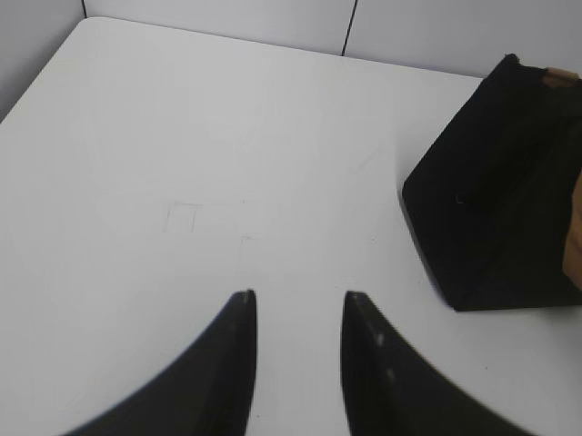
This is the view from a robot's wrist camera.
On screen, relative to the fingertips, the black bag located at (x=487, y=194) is higher.
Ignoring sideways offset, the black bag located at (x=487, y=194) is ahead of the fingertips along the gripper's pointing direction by 24.7 centimeters.
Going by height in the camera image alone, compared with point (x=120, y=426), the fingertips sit higher.
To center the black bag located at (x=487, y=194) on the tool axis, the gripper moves 15.5 centimeters right and 4.8 centimeters down.
